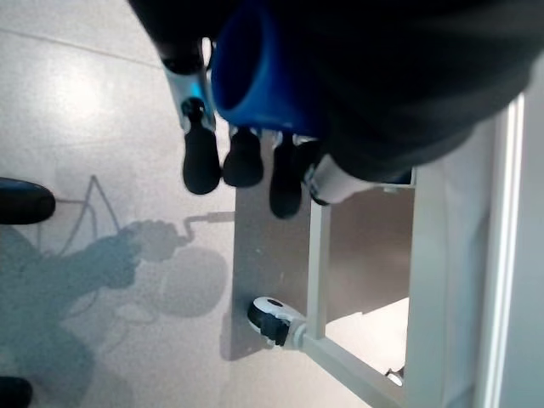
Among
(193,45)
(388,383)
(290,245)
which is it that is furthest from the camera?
(290,245)

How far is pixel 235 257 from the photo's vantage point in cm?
64.3

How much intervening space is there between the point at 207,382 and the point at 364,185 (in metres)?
0.69

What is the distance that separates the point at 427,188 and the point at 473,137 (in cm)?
6.0

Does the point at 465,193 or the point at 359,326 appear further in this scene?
the point at 359,326

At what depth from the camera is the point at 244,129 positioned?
0.13 meters

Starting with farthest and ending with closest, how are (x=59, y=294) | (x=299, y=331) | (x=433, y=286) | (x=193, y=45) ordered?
1. (x=299, y=331)
2. (x=59, y=294)
3. (x=433, y=286)
4. (x=193, y=45)

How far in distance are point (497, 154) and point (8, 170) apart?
61.8cm

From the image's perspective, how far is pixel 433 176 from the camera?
0.818 ft

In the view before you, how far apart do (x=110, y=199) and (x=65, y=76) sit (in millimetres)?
214

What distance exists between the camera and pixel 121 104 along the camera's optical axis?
0.49 metres

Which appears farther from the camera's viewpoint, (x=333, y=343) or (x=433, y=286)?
(x=333, y=343)

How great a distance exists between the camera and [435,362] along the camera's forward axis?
0.791 feet

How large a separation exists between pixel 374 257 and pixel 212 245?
2.160 ft

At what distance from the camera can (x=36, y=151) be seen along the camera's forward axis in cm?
42.8

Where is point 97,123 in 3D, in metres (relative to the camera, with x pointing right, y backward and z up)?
(-0.320, -0.473, 0.168)

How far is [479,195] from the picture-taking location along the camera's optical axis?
0.20 m

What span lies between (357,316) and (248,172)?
97.2 centimetres

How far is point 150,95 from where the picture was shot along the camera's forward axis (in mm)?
521

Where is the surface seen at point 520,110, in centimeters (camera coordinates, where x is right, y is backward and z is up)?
(17.4, -18.9, 7.7)

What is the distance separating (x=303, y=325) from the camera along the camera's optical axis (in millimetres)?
585

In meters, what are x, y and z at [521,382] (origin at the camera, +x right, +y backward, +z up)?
(0.171, -0.182, -0.115)
